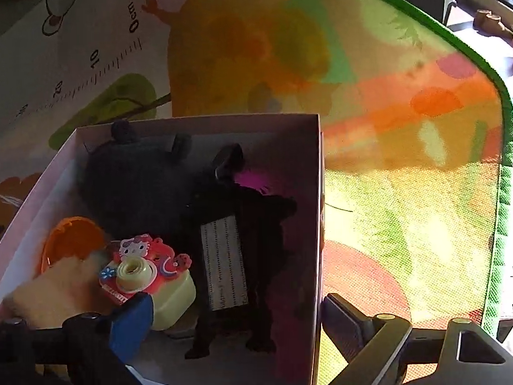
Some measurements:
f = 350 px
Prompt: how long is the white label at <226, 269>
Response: approx. 4.9 cm

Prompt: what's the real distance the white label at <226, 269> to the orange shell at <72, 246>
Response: approx. 9.3 cm

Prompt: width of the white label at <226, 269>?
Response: approx. 2.0 cm

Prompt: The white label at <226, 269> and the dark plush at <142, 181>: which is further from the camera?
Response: the dark plush

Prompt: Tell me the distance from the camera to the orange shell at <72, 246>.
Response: approx. 19.0 cm

